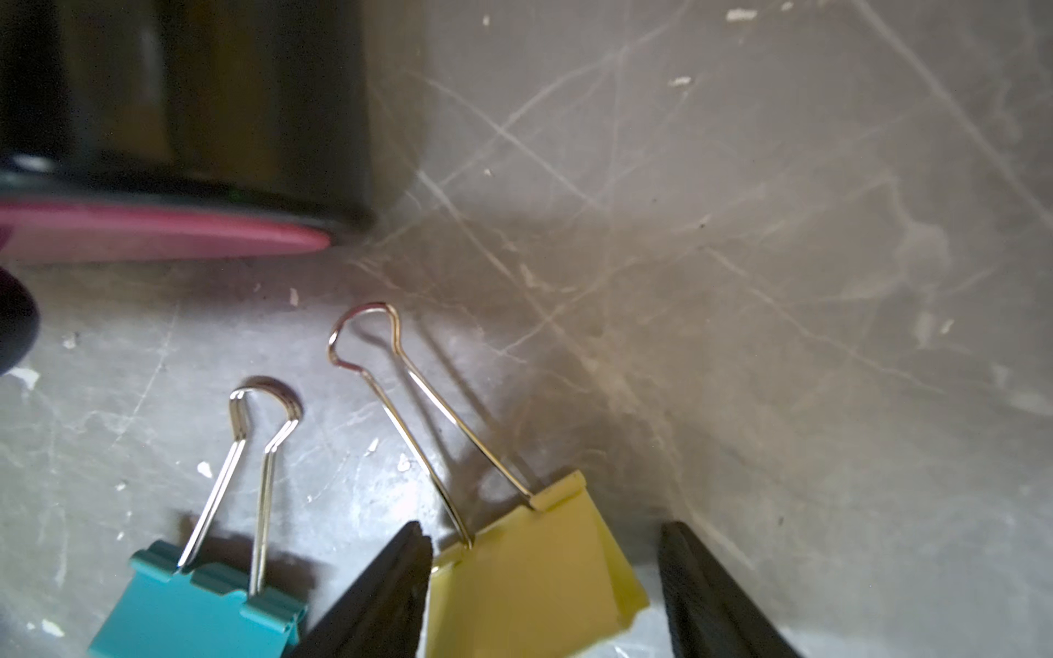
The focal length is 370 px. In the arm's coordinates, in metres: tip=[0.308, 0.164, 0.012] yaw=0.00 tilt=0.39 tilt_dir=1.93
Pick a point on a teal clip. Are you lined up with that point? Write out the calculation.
Teal clip: pixel (206, 611)
Spot straight below the gripper: (539, 541)
Offset right in the image ≈ -0.095 m
Offset up in the image ≈ -0.025 m
Image right, in the arm's axes = (cos(yaw), sin(yaw)) = (cos(0.00), sin(0.00)) = (1.000, 0.000)
Image up, in the arm's axes = (-sin(yaw), cos(yaw)) = (0.000, 1.000)
Move = offset right × image right + offset up × image up = -0.095 × (1.000, 0.000) + (-0.025) × (0.000, 1.000) = (-0.095, -0.025) m
Target = tip + move = (0.308, 0.164) + (-0.095, -0.025) = (0.213, 0.139) m
Distance to move = √((-0.095)² + (-0.025)²) = 0.098 m
Lined up (within 0.02 m)? 0.098 ≥ 0.02, so no
